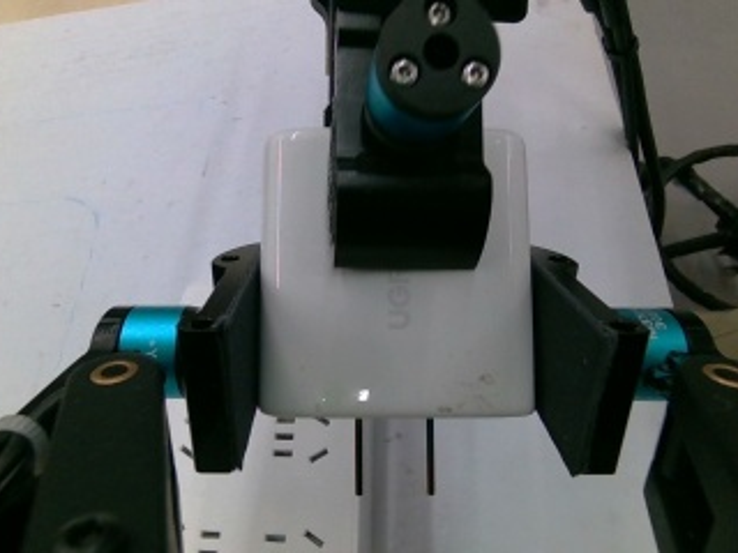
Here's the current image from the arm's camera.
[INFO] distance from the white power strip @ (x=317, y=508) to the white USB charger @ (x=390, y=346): 12.5cm
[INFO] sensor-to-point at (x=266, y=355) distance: 8.4cm
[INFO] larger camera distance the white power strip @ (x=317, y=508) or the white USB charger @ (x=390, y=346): The white power strip
